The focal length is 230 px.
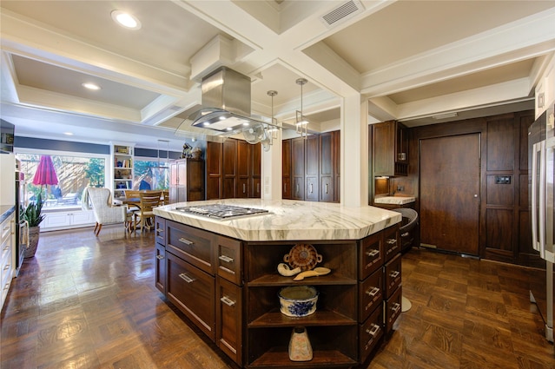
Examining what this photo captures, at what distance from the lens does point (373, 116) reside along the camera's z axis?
3.79 meters

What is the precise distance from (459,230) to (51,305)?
5.61 meters

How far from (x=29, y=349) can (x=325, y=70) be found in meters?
3.27

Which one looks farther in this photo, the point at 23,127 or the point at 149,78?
the point at 23,127

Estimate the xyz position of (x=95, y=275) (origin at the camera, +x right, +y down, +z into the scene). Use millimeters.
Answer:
(-2331, 1174, 2913)

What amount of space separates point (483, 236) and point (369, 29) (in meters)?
3.77

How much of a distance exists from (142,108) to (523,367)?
5466 mm

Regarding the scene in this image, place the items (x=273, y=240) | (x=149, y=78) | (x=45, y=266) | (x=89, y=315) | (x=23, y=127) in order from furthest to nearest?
(x=23, y=127) > (x=45, y=266) > (x=149, y=78) > (x=89, y=315) > (x=273, y=240)

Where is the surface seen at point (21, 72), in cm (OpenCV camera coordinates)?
(-298, -130, 265)

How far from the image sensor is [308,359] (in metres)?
1.36

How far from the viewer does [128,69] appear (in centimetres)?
237

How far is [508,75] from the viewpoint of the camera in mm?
2715

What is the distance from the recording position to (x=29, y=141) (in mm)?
5513

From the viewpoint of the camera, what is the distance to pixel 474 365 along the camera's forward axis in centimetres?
151

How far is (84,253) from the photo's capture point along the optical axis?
3.87 meters

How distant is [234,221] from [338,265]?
73cm

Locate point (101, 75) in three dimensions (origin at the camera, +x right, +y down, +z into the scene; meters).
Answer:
(-1.84, -1.13, 2.37)

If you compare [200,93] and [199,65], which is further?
[200,93]

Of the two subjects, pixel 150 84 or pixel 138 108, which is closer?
pixel 150 84

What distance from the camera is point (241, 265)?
52.4 inches

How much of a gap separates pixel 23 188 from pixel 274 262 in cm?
454

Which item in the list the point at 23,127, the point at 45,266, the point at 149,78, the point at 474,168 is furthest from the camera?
the point at 23,127

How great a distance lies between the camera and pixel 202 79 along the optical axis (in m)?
2.47
